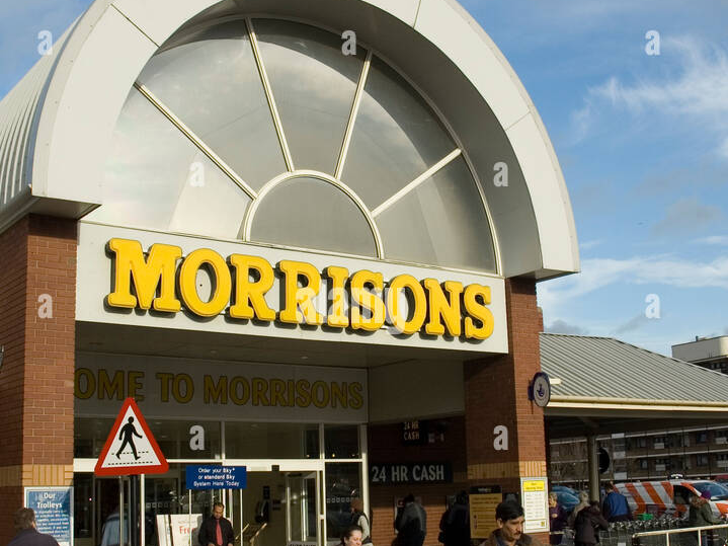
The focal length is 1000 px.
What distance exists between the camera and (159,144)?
13.0 m

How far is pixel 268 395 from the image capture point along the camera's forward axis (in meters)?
17.4

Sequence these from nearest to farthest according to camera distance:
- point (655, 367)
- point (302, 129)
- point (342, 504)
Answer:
point (302, 129) → point (342, 504) → point (655, 367)

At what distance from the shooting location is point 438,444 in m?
20.1

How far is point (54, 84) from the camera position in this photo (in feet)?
38.1

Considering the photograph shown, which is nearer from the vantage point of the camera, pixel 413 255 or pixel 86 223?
pixel 86 223

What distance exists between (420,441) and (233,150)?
8556mm

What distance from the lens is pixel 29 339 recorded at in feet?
36.5

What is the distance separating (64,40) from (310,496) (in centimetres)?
925

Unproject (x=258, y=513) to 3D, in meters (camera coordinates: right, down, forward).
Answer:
(-1.96, 4.45, 18.31)

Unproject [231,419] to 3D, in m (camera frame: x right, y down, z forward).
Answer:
(-2.25, 2.49, 16.86)

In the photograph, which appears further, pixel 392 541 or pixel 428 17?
pixel 392 541

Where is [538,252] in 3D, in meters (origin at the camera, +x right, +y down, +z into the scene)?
(2.65, -0.30, 15.37)

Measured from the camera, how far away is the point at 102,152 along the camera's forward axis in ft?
38.5

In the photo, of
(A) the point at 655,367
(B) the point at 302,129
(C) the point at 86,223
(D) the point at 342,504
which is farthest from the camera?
(A) the point at 655,367

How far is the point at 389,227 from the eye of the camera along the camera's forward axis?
14.9m

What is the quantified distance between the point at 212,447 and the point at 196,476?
5.82ft

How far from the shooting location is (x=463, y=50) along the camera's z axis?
50.2 feet

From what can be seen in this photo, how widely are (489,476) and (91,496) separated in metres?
7.07

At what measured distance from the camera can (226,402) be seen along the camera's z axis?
16831 mm

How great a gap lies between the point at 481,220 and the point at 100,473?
8.26 metres

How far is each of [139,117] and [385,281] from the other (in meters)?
4.01

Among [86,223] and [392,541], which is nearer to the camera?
[86,223]
